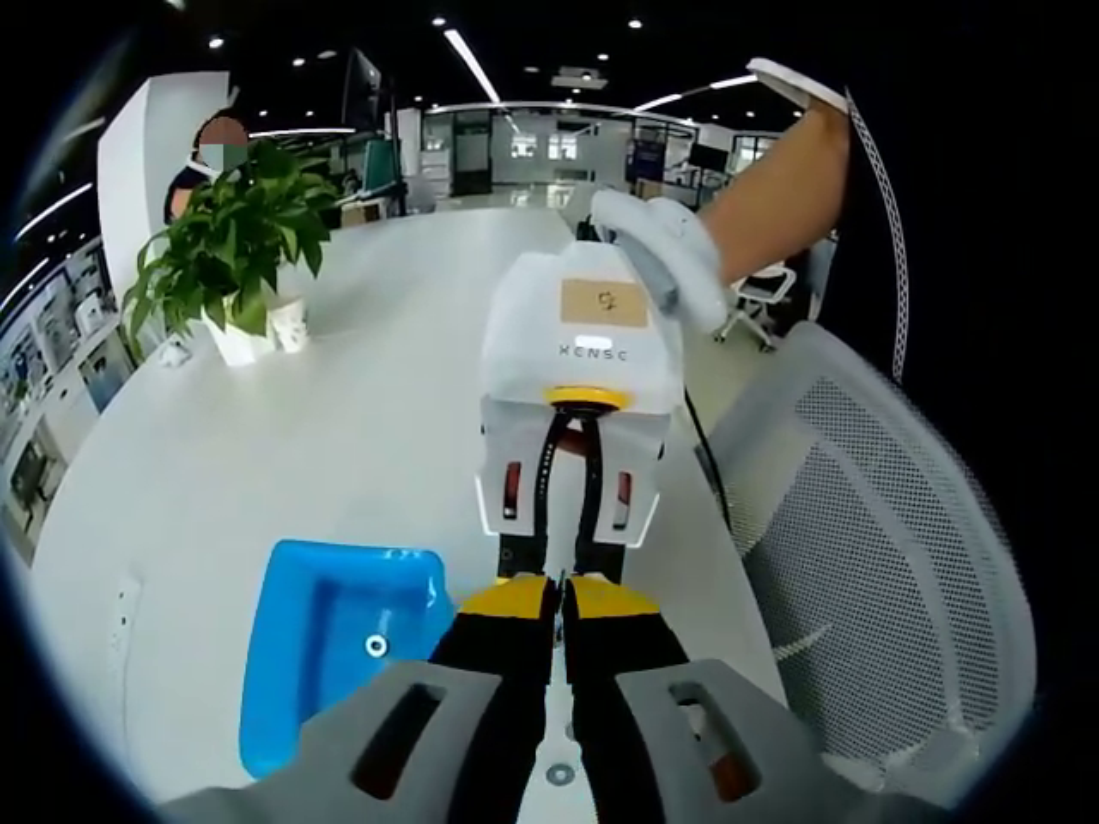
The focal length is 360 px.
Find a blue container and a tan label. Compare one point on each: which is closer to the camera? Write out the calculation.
Blue container: at (330, 596), depth ≈ 19.7 cm
Tan label: at (589, 301), depth ≈ 10.2 cm
Depths: 10.2 < 19.7
Closer: tan label
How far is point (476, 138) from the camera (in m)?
4.52
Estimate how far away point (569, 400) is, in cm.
11.0
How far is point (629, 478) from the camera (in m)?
0.16
